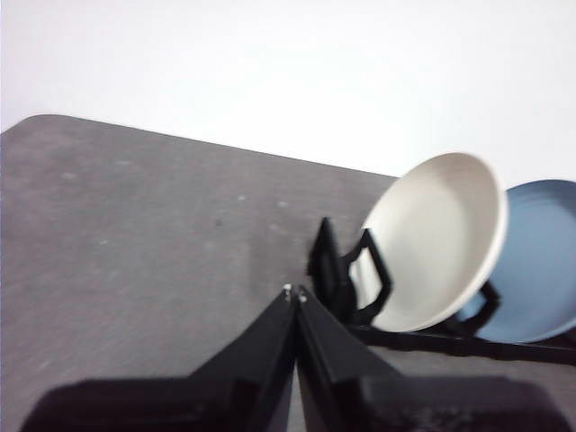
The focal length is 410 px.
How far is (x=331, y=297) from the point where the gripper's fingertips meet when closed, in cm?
27.8

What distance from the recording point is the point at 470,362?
0.445m

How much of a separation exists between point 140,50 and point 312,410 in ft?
2.394

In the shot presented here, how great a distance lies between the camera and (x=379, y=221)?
0.522m

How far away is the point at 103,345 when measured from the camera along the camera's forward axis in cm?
35.1

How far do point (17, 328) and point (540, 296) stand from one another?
0.499 m

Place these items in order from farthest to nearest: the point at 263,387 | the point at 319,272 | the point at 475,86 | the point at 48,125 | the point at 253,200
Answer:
the point at 475,86 > the point at 48,125 > the point at 253,200 > the point at 319,272 > the point at 263,387

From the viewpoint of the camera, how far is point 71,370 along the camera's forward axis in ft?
1.065

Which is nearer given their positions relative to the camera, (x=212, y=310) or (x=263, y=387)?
(x=263, y=387)

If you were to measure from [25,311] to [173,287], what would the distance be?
129mm

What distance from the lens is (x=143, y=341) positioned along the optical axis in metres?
0.364

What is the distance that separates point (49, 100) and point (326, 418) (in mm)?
807

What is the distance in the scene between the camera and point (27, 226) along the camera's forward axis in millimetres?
455

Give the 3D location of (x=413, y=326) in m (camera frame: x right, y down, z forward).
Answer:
(0.113, 0.104, 0.390)

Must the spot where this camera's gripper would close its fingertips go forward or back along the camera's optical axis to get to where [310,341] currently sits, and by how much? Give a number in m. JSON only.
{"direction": "back", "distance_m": 0.038}

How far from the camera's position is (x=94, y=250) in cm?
44.8

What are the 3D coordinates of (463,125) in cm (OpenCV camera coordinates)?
(33.7, -18.2, 81.8)

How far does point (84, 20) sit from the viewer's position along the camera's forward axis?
0.661 meters

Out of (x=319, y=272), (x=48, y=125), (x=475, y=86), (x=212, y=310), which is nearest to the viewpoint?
(x=212, y=310)

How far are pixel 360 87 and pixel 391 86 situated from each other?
0.190ft

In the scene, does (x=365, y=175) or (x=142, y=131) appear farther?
(x=365, y=175)

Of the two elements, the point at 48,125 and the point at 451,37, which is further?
the point at 451,37

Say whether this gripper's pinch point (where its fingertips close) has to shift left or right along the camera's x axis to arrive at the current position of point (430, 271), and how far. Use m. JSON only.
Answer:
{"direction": "right", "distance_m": 0.142}

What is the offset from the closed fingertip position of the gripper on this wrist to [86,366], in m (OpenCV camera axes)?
(-0.167, 0.094, 0.198)

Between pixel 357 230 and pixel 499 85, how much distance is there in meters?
0.424

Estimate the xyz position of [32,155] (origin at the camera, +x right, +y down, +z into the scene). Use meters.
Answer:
(-0.375, -0.088, 0.589)

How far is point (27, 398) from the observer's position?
29.8 centimetres
